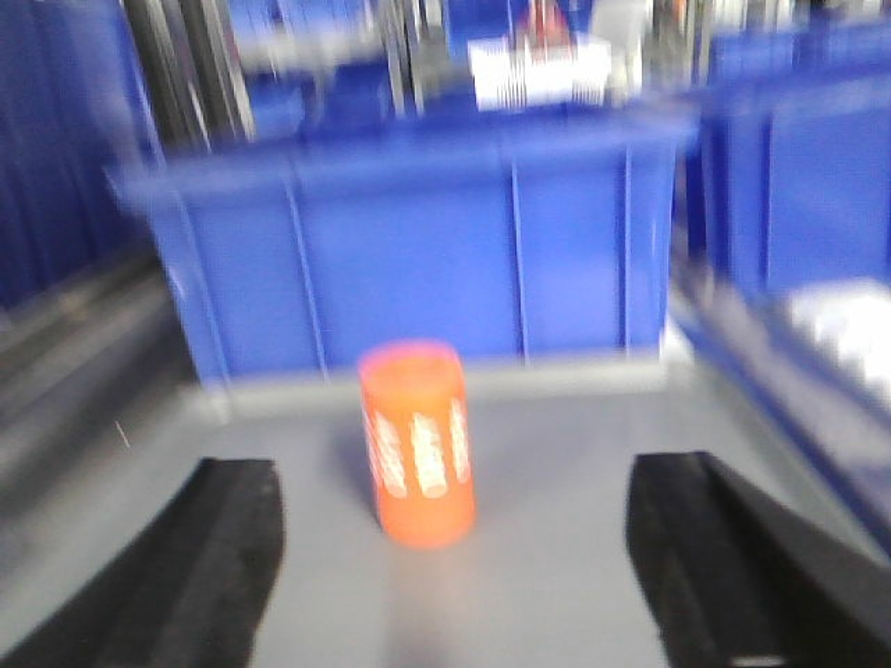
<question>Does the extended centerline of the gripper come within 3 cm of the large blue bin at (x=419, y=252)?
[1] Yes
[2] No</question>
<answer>[2] No</answer>
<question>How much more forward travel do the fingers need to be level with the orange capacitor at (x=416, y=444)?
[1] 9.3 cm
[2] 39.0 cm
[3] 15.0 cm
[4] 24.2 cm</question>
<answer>[3] 15.0 cm</answer>
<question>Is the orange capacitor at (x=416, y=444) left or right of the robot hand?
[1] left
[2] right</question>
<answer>[1] left</answer>
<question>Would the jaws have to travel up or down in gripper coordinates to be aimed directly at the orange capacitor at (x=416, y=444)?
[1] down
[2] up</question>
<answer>[1] down</answer>
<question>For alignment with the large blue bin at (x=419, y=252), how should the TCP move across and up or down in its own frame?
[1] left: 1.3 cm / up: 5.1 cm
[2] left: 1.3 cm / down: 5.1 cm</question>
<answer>[2] left: 1.3 cm / down: 5.1 cm</answer>
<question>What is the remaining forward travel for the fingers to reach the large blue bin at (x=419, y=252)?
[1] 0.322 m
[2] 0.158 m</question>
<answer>[1] 0.322 m</answer>
